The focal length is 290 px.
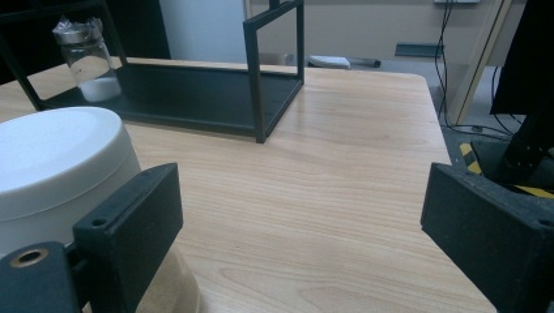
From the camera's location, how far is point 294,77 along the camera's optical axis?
548mm

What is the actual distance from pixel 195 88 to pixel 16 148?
0.445 m

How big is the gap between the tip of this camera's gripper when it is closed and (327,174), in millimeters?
212

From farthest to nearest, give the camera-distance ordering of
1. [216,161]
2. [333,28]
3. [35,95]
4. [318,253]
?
[333,28]
[35,95]
[216,161]
[318,253]

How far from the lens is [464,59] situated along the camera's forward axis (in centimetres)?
133.9

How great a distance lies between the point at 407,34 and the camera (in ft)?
4.406

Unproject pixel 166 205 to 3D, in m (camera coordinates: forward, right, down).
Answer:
(0.084, -0.033, 0.015)

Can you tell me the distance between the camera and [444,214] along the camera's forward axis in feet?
0.284

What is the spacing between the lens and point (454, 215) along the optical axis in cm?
8.2

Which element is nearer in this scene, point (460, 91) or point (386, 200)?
point (386, 200)

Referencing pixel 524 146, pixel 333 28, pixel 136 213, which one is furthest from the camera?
pixel 333 28

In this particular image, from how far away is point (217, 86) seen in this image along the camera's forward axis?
1.730 ft

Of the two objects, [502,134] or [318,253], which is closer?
[318,253]

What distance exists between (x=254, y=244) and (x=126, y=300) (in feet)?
0.609

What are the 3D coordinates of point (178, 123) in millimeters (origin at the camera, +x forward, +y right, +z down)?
(422, -146, -50)

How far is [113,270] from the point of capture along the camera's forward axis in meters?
0.061

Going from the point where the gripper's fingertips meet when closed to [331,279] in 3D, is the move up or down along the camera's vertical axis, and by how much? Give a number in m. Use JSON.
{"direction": "down", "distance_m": 0.087}

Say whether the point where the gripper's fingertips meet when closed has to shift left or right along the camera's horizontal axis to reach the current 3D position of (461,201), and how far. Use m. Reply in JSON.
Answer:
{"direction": "right", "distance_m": 0.043}

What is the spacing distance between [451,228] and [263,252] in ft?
0.575

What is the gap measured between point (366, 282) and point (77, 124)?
0.208 meters

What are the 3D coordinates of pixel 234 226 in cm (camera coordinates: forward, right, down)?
(26.1, -3.9, 6.4)

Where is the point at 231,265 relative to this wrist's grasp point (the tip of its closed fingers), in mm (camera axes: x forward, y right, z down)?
(117, -45, 81)

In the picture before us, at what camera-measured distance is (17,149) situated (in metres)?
0.103

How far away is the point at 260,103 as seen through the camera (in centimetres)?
36.2

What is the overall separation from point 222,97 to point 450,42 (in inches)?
51.24

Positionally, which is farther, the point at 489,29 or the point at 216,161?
the point at 489,29

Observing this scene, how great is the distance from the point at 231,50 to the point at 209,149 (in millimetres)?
1471
